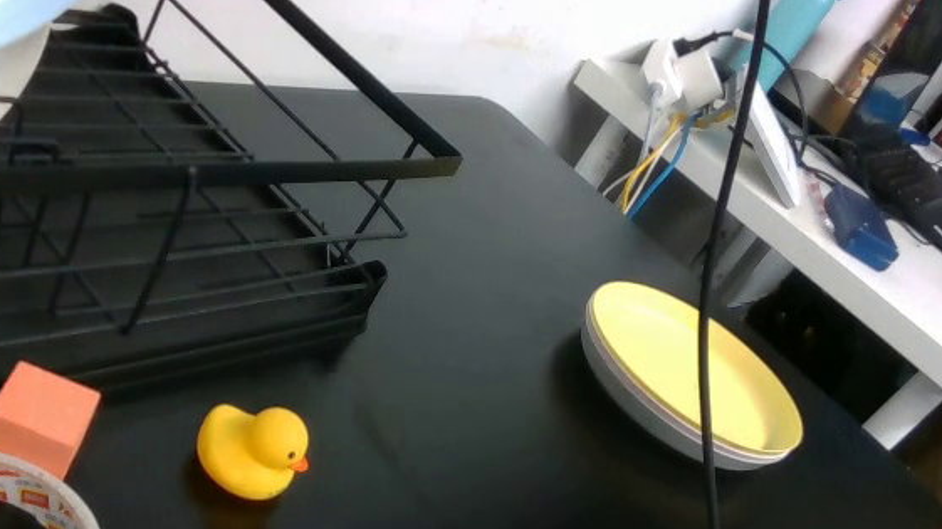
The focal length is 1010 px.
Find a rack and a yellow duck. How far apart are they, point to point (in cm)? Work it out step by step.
Rack: at (104, 239), depth ≈ 60.3 cm
Yellow duck: at (251, 454), depth ≈ 49.4 cm
Gap across the image ≈ 16.1 cm
Depth gap = 60.3 - 49.4 = 10.9 cm
Straight-line distance = sqrt(gap across the image^2 + depth gap^2) = sqrt(16.1^2 + 10.9^2) = 19.4 cm
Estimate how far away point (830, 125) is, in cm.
167.5
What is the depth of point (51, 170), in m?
0.392
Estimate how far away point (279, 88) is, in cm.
89.7
